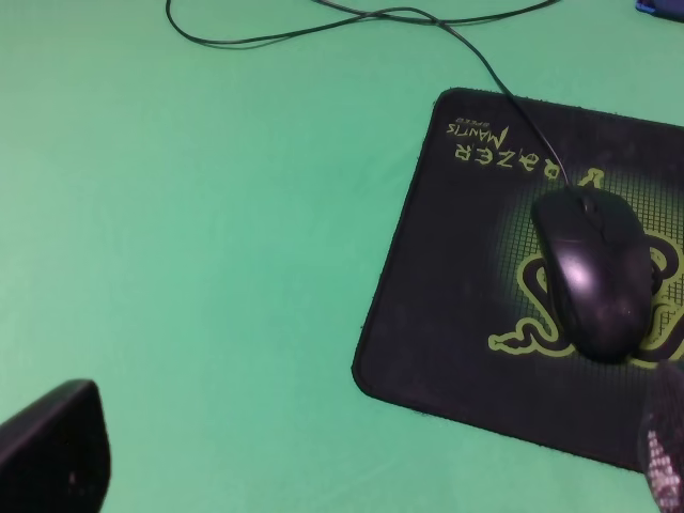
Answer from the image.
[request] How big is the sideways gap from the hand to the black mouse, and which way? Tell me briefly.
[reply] Approximately 13.7 centimetres right.
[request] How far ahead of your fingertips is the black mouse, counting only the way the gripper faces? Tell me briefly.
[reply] The black mouse: 24.7 centimetres.
